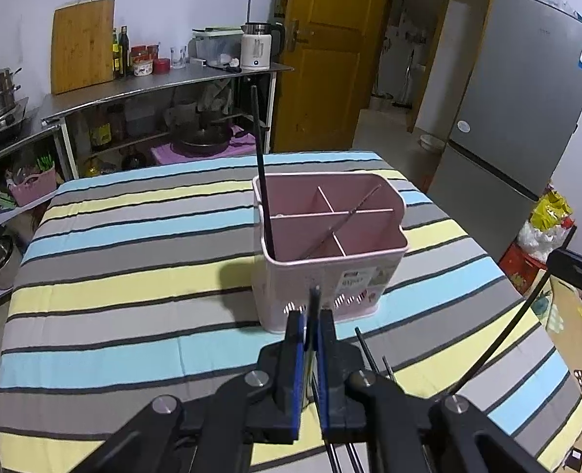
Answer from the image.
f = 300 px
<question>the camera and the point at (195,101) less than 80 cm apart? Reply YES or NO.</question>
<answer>NO.</answer>
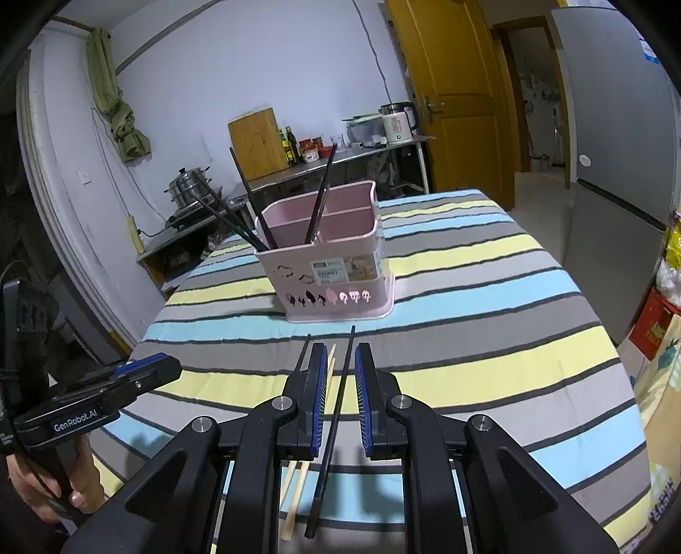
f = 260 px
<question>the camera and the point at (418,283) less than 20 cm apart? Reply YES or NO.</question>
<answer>NO.</answer>
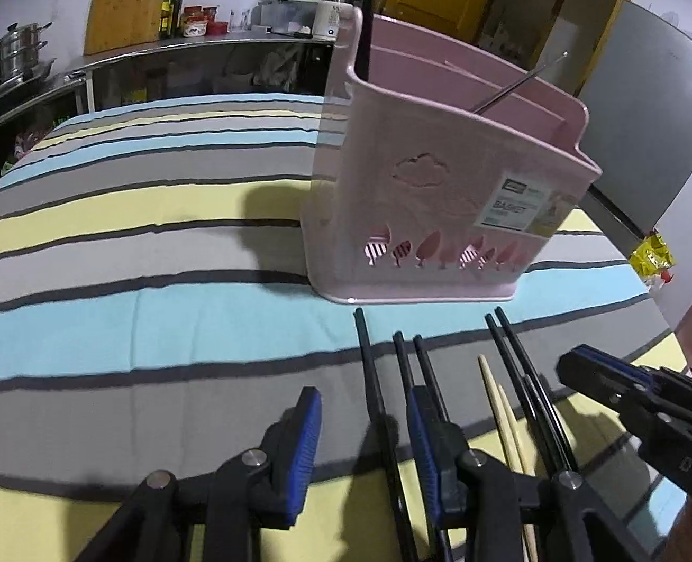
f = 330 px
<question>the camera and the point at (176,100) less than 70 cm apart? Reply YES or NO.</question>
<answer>YES.</answer>
